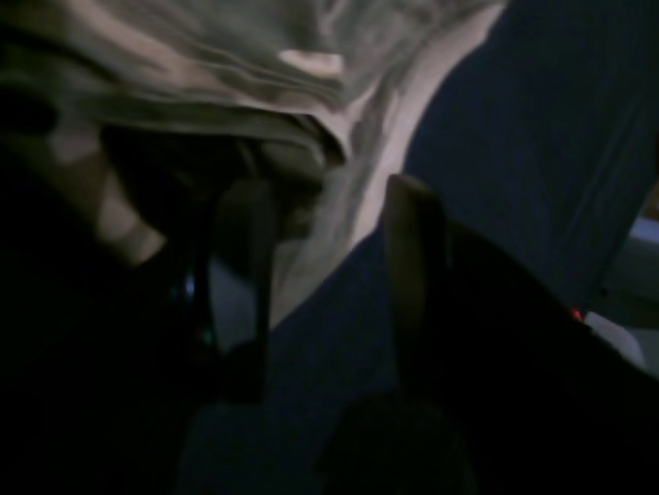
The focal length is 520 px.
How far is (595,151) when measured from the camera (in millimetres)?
418

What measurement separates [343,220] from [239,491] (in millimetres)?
120

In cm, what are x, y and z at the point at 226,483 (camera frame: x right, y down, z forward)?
(-4.2, 9.5, 21.2)

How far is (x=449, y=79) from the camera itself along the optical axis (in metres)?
0.251

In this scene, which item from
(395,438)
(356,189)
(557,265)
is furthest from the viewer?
(557,265)

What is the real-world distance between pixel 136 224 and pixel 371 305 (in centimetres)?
14.2

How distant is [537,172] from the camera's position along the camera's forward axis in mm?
352

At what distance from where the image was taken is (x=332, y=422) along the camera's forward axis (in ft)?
0.833

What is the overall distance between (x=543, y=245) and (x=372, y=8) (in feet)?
0.825

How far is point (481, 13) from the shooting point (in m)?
0.246

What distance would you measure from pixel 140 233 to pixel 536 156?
11.24 inches

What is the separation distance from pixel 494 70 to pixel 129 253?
0.225 m

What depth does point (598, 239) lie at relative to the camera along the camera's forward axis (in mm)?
476

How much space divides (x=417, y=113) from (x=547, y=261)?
21.7 centimetres

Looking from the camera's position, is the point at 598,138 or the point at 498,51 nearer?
the point at 498,51

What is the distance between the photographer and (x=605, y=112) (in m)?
0.414

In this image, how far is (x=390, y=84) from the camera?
8.63 inches

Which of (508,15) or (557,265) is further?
(557,265)

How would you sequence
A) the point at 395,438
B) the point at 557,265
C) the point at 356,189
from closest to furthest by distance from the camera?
the point at 356,189 < the point at 395,438 < the point at 557,265

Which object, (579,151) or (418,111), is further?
(579,151)

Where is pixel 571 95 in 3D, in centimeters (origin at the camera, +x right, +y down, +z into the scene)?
(16.8, -10.6, 35.9)

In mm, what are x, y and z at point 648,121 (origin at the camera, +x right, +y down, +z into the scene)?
(307, -122, 498)

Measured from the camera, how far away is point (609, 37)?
0.383 meters
